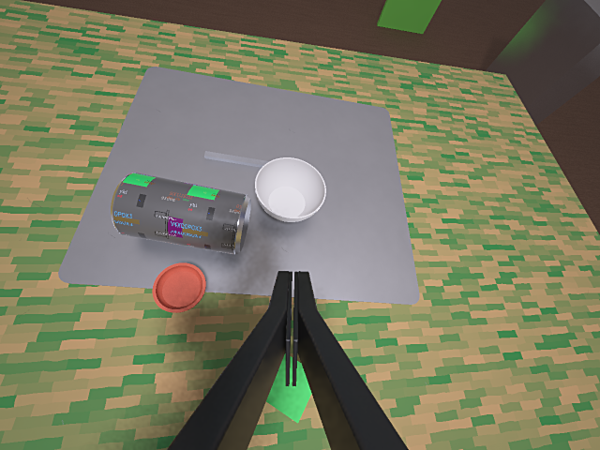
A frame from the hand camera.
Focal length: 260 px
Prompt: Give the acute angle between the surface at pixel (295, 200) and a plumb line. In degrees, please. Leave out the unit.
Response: 90

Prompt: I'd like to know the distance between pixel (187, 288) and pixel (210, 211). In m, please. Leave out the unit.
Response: 0.090

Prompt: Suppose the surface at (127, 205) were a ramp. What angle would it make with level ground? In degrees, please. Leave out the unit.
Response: 28

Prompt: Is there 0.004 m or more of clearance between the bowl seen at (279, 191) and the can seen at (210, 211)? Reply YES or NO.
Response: YES

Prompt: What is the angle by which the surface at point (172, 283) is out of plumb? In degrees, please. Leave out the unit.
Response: 90

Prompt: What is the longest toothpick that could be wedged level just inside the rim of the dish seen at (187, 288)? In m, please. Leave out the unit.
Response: 0.045

